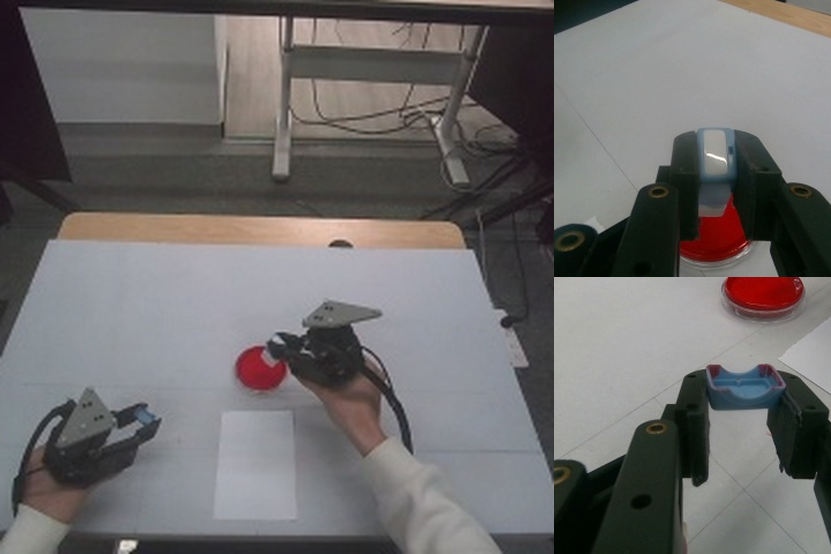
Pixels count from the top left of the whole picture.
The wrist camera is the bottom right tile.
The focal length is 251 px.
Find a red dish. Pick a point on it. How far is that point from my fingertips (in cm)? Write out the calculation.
Where the fingertips would meet: at (733, 404), depth ~ 10.8 cm
Red dish: at (763, 291), depth ~ 23.8 cm
Forward = object depth - fingertip depth = 23.8 - 10.8 = 13.0 cm
Right of the fingertips ~ 3.4 cm
Down from the fingertips ~ -11.4 cm
Total distance = sqrt(forward**2 + right**2 + down**2) = sqrt(13.0**2 + 3.4**2 + (-11.4)**2) = 17.6 cm
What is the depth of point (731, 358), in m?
0.205
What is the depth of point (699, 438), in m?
0.080
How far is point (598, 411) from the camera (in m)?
0.176
